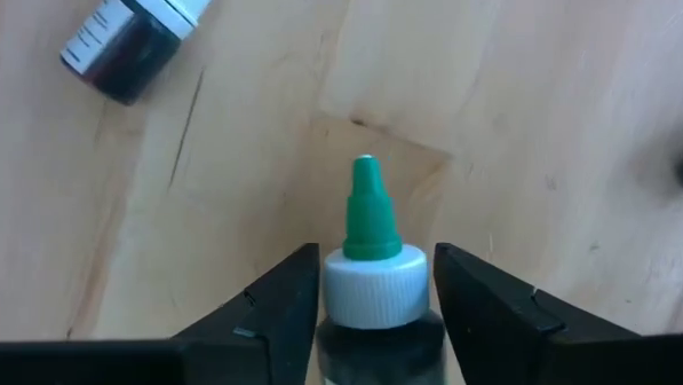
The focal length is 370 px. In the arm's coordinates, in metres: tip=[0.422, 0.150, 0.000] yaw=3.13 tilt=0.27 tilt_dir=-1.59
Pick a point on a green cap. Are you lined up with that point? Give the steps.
Green cap: at (372, 243)
Spot straight below the gripper: (386, 264)
Offset right in the picture: about -0.005 m
Offset up in the picture: about 0.010 m
Picture right, in the arm's axes = (cos(yaw), sin(yaw)) = (cos(3.13), sin(3.13)) = (-1.000, 0.012)
Picture up, in the arm's axes = (-sin(yaw), cos(yaw)) = (-0.012, -1.000)
Move = offset right * picture right + offset up * picture up = -0.005 * (-1.000, 0.012) + 0.010 * (-0.012, -1.000) = (0.005, -0.010) m
Target = tip + move = (0.422, 0.150) + (0.005, -0.010) = (0.427, 0.140) m
Length of the move = sqrt(0.005^2 + (-0.010)^2) = 0.011 m
Lined up (within 0.02 m)? 0.011 < 0.02, so yes
